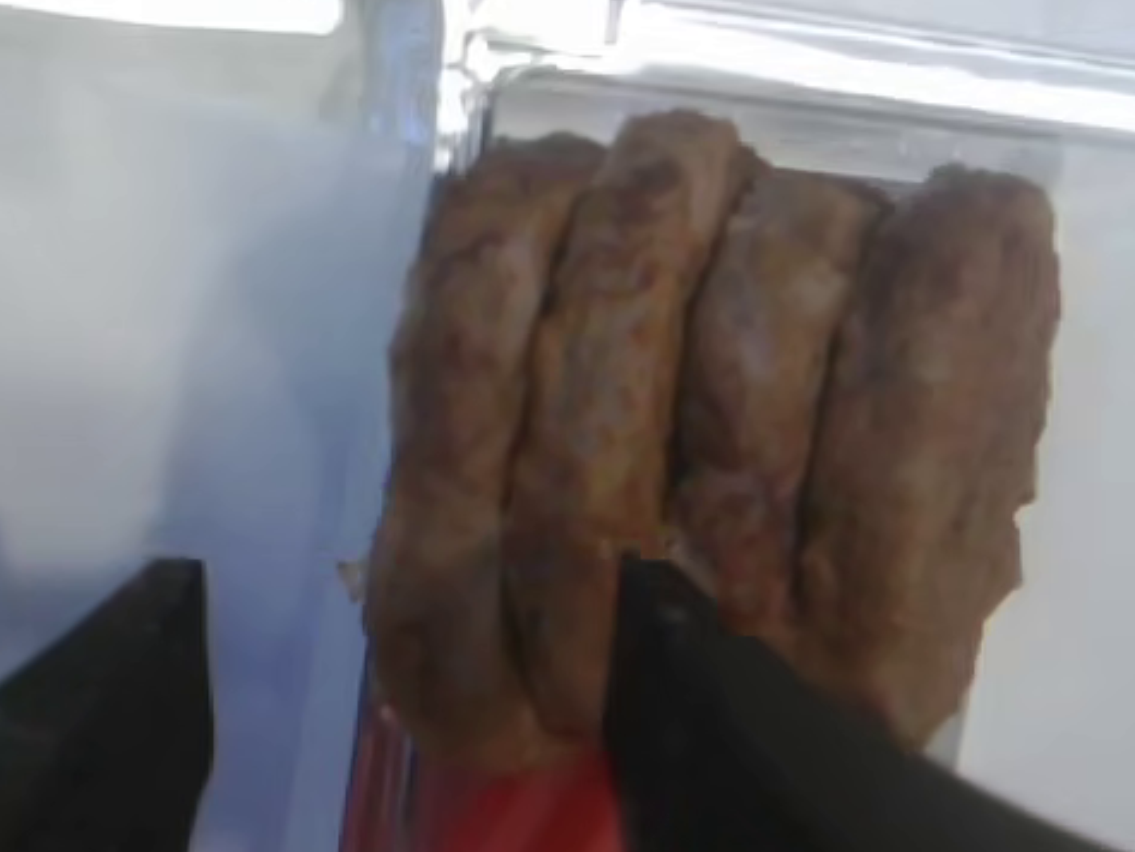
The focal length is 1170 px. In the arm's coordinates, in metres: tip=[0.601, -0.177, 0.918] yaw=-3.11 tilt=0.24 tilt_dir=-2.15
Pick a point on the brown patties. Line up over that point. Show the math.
Brown patties: at (701, 421)
Going straight down, the gripper lands at: (392, 661)
Error right in the picture ≈ 0.039 m
Error up in the picture ≈ 0.026 m
Picture right, in the arm's axes = (cos(yaw), sin(yaw)) = (cos(-3.11), sin(-3.11)) = (-1.000, -0.032)
Picture up, in the arm's axes = (-sin(yaw), cos(yaw)) = (0.032, -1.000)
Move = error right × picture right + error up × picture up = 0.039 × (-1.000, -0.032) + 0.026 × (0.032, -1.000) = (-0.038, -0.027) m
Target = tip + move = (0.601, -0.177) + (-0.038, -0.027) = (0.563, -0.204) m
Length of the move = √((-0.038)² + (-0.027)²) = 0.047 m
Lined up before moving (within 0.02 m)? 0.047 ≥ 0.02, so no
